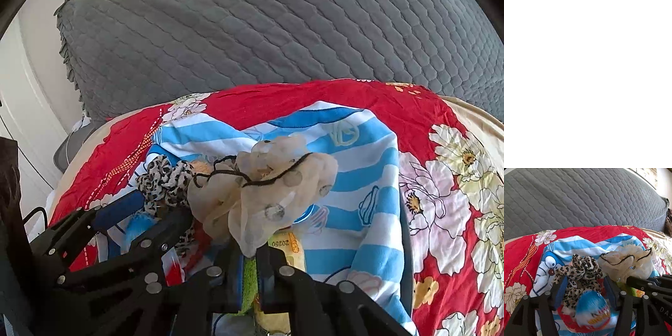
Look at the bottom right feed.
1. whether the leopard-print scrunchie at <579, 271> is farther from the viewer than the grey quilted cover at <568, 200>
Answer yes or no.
no
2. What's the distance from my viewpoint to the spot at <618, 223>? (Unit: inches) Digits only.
21.4
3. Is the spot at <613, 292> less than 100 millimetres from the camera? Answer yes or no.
yes
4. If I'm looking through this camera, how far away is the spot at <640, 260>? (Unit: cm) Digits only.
10.7
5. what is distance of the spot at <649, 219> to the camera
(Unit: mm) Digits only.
612
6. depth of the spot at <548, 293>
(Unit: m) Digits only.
0.071
